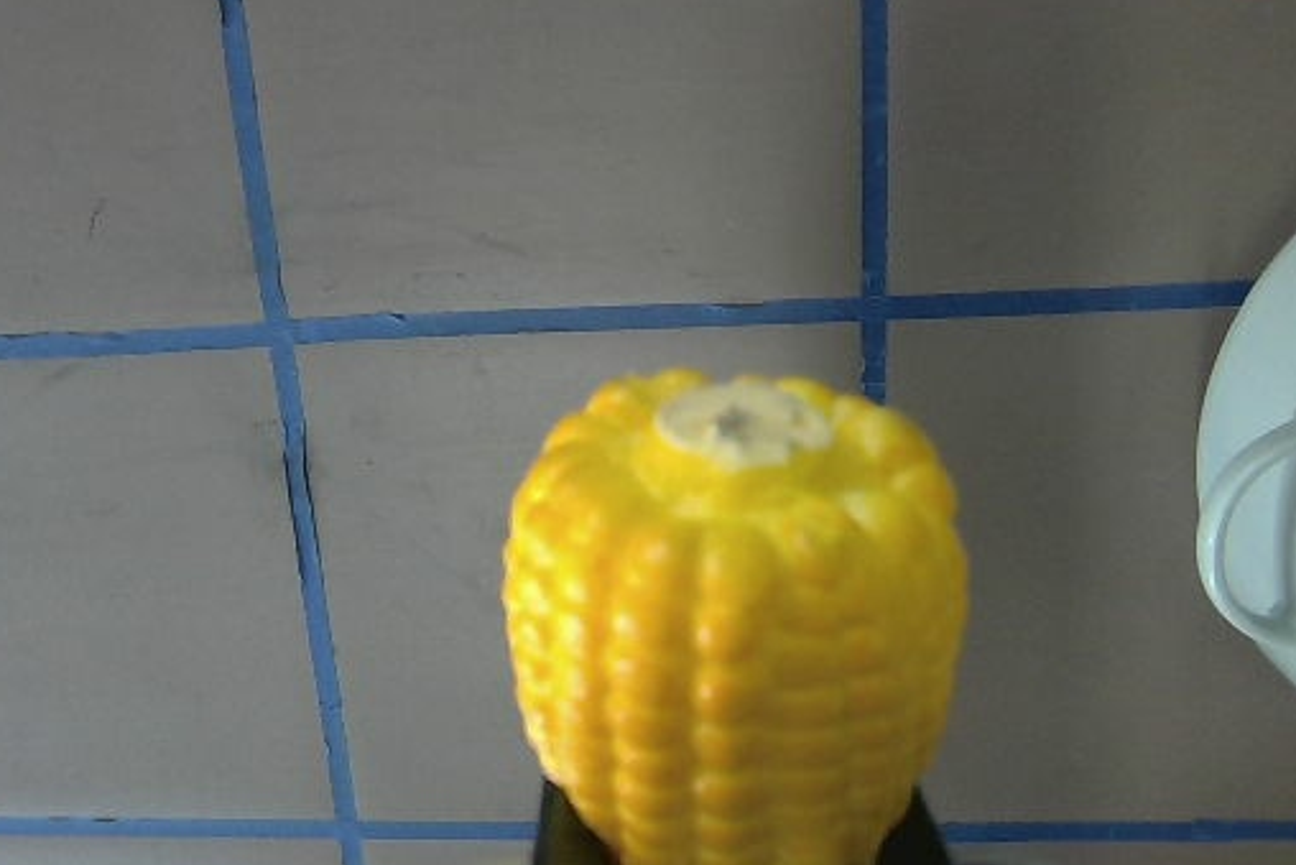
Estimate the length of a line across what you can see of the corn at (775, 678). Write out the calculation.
Physical size ~ 4.5 cm
Edge pixels: (516, 678), (950, 678)
Size in the image = 950 - 516 = 434 px
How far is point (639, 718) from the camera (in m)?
0.112
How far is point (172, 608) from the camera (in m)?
0.524
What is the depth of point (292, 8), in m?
0.449
